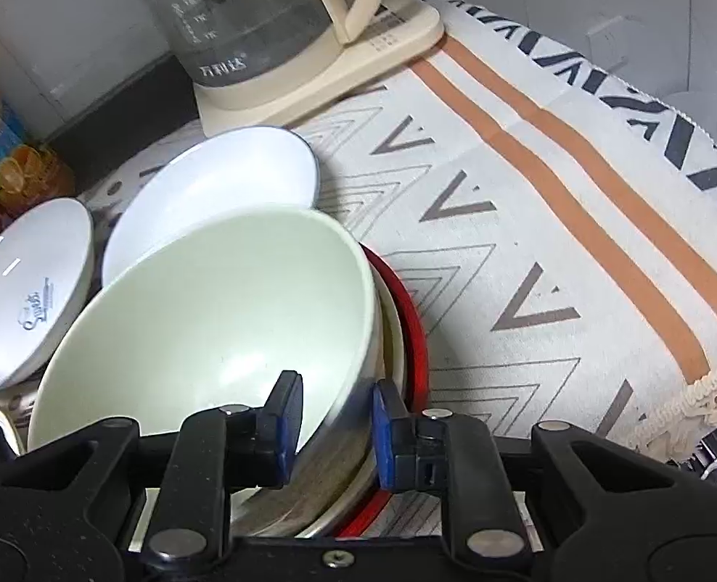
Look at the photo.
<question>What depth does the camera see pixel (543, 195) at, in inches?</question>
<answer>About 11.8 inches.</answer>
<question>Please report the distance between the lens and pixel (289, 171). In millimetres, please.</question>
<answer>Maybe 363 millimetres.</answer>
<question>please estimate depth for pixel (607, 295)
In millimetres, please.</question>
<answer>Its depth is about 257 millimetres.</answer>
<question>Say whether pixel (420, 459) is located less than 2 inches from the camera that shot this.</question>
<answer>No.</answer>
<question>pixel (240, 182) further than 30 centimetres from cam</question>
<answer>Yes.</answer>
